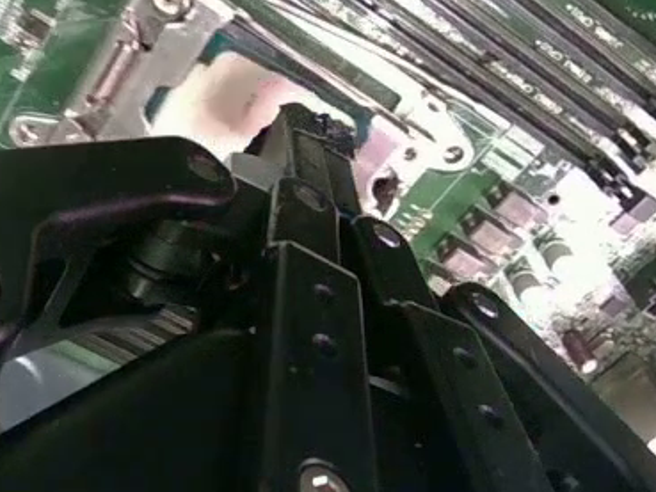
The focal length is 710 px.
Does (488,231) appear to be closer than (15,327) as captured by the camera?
No

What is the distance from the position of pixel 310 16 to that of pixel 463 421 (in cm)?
10.6

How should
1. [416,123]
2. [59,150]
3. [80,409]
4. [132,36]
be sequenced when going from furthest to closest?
[416,123]
[132,36]
[59,150]
[80,409]

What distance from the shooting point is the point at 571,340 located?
221mm

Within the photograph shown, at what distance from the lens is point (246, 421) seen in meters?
0.072

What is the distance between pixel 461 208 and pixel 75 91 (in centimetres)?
10.5

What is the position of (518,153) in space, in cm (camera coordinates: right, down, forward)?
(4.9, -2.4, 18.8)

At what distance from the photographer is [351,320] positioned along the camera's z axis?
0.092 metres

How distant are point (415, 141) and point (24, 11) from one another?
0.325 feet

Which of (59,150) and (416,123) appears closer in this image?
(59,150)

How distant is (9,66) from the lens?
0.162 m

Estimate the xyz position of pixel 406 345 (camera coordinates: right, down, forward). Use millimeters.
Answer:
(10, 13, 100)

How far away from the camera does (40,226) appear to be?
7.9 cm

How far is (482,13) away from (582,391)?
0.092 meters

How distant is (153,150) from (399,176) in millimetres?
90

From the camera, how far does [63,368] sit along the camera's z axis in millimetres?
208

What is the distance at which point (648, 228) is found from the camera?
0.204 metres

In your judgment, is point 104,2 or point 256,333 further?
point 104,2

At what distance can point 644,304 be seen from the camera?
20.6 cm

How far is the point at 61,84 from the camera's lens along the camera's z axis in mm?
166

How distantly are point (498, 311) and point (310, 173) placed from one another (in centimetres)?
4.2

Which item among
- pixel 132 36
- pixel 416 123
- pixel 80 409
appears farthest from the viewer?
pixel 416 123

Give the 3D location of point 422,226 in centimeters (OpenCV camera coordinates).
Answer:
(2.5, -0.6, 19.7)
